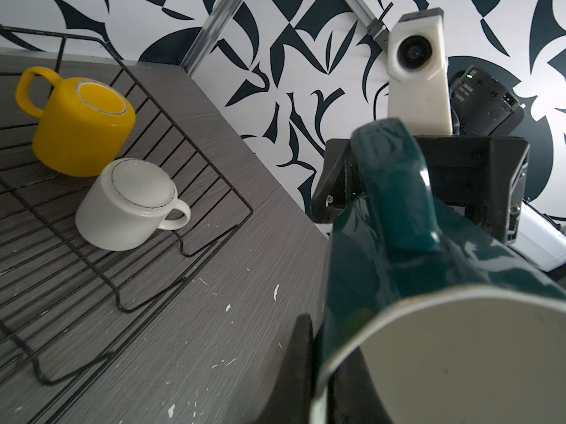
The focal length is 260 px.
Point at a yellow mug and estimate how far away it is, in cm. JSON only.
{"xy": [88, 116], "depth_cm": 30.1}
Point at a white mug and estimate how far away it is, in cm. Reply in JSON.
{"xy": [129, 201], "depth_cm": 29.1}
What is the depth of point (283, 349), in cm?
45.6
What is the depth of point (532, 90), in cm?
58.1
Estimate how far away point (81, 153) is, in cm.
32.3
